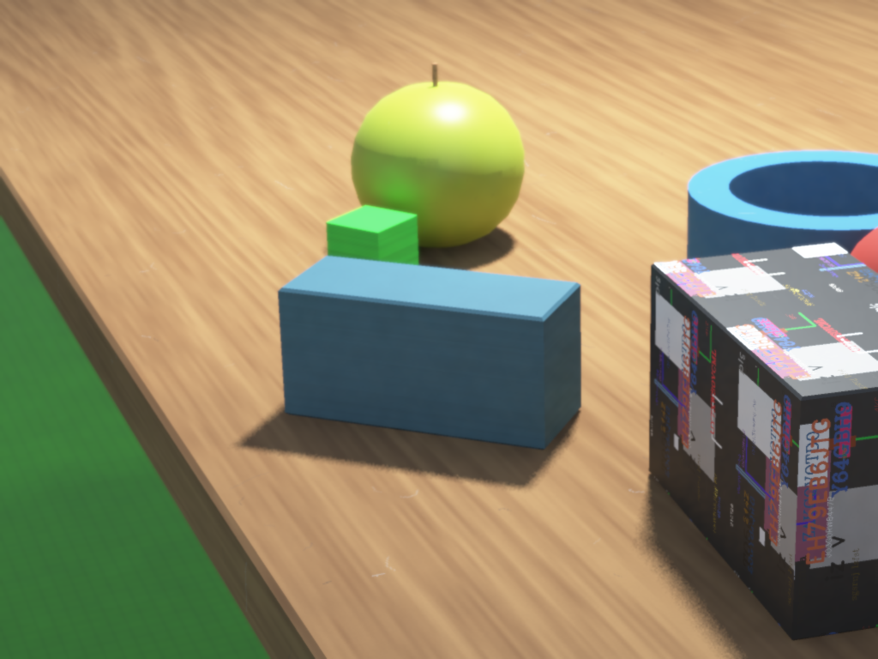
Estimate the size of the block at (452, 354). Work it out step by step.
True span ≈ 10.5 cm
Opposite edges: (281, 336), (581, 368)
Span in the image = sqrt((581 - 281)^2 + (368 - 336)^2) = 302 px
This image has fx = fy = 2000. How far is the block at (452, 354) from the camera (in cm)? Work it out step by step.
Depth = focal length * true span / span in the image = 2000 * 10.5 / 302 = 69.5 cm
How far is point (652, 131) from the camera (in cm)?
105.4
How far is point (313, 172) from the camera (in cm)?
100.1
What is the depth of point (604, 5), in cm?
136.2
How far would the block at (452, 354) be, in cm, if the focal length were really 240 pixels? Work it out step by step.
Depth = focal length * true span / span in the image = 240 * 10.5 / 302 = 8.3 cm
